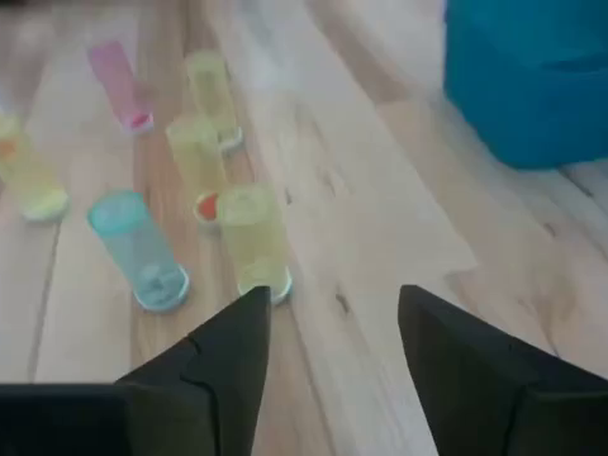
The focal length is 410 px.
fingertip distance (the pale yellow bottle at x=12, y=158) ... 20.4 centimetres.
